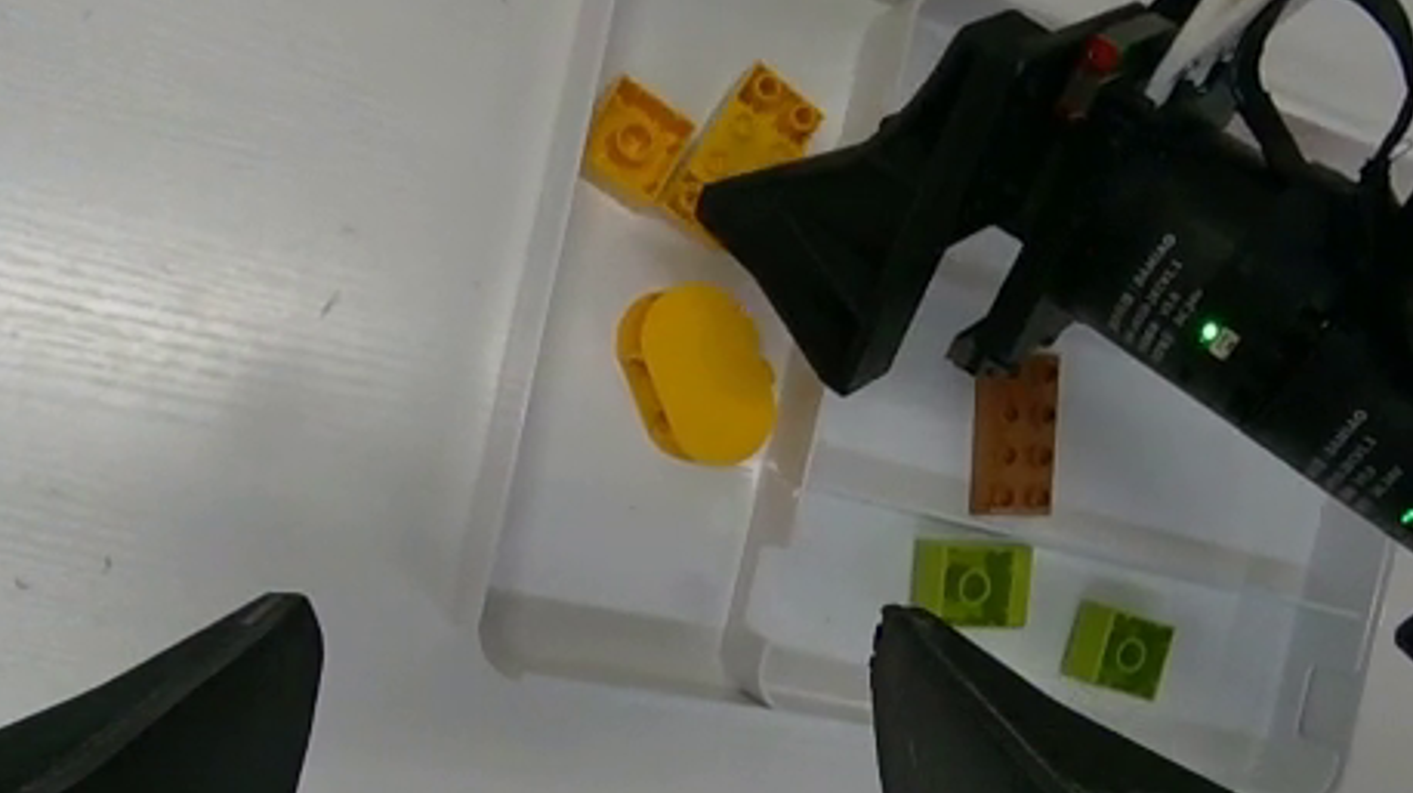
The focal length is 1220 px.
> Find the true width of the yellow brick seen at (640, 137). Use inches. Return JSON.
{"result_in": 1.3}
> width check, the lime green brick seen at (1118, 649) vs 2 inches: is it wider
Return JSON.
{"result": false}
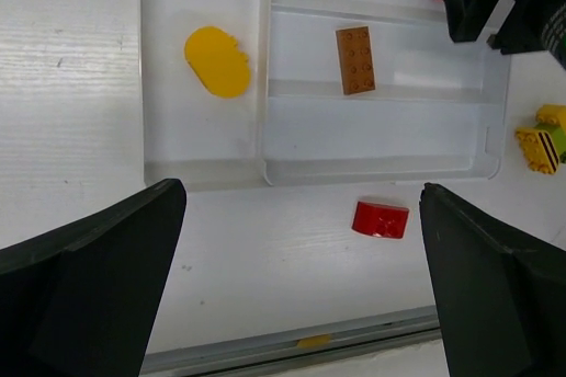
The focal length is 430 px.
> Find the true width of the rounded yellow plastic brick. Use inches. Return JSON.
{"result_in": 1.6}
